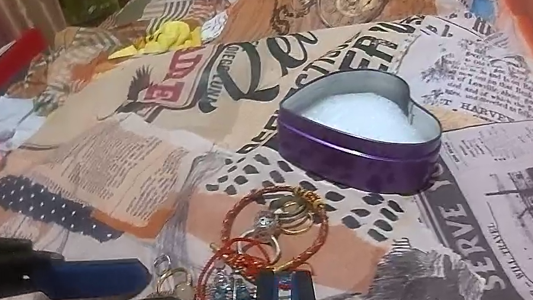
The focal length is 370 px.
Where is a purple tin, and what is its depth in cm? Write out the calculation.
Position in the image: (349, 160)
Edges: (278, 112), (440, 144)
Size in pixels = sqrt((440 - 278)^2 + (144 - 112)^2) = 165 px
Real size ≈ 9.8 cm
Distance = focal length * real size / size in pixels = 370 * 9.8 / 165 = 22.0 cm
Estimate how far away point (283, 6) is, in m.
0.601
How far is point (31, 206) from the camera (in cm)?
26.0
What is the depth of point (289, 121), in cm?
21.9
